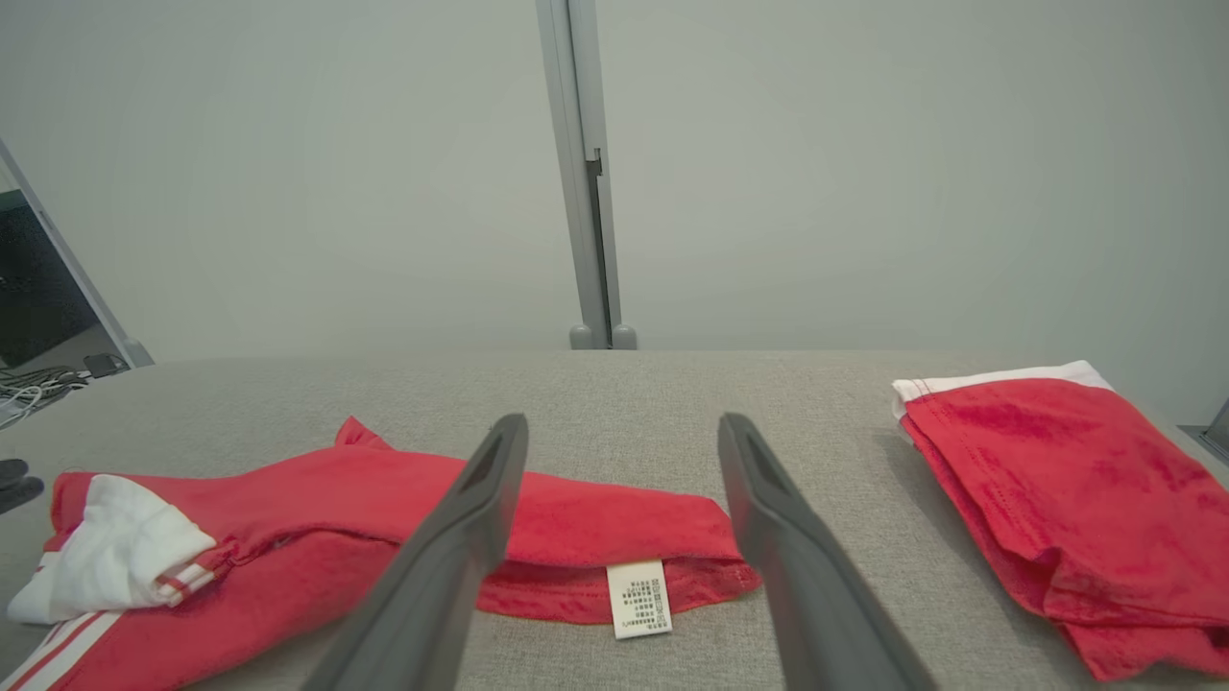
* **the label width estimate:** 2.6 cm
* **measured depth of the label:** 21.0 cm
